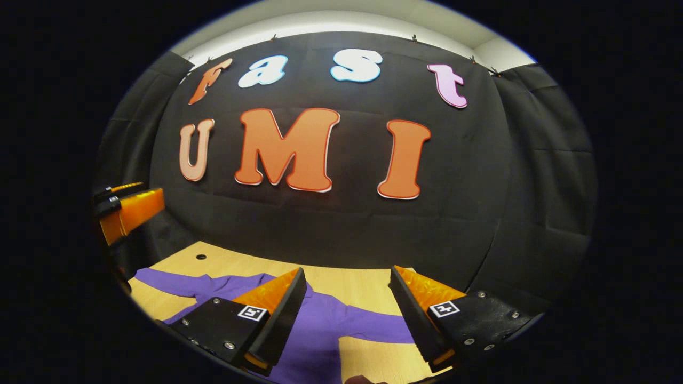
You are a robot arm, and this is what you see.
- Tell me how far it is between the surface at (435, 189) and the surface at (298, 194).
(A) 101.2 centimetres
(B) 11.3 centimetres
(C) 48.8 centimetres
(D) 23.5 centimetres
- C
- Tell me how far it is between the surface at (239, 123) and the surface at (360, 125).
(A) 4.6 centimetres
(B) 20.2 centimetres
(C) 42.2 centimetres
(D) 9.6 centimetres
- C
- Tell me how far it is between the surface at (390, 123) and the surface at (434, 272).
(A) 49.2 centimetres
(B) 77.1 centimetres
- B
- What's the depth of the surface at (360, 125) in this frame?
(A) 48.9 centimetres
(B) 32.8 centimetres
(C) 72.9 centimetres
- A
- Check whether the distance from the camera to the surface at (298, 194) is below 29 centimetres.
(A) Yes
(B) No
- B
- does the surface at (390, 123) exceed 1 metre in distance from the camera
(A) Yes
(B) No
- B
